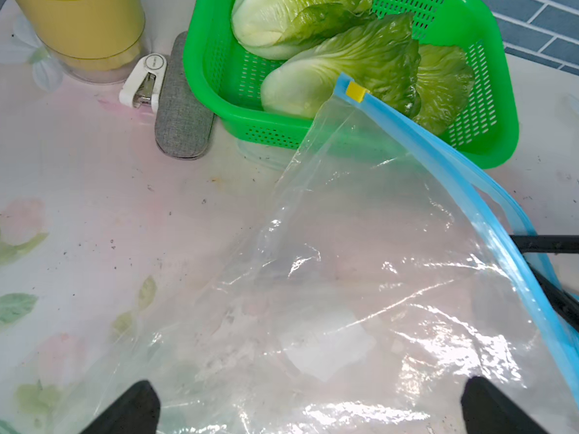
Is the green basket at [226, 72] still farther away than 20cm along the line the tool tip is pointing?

Yes.

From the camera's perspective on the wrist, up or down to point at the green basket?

Up.

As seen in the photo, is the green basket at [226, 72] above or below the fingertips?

Above.

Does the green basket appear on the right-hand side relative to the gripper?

No.

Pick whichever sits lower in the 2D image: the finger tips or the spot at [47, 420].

The spot at [47, 420].

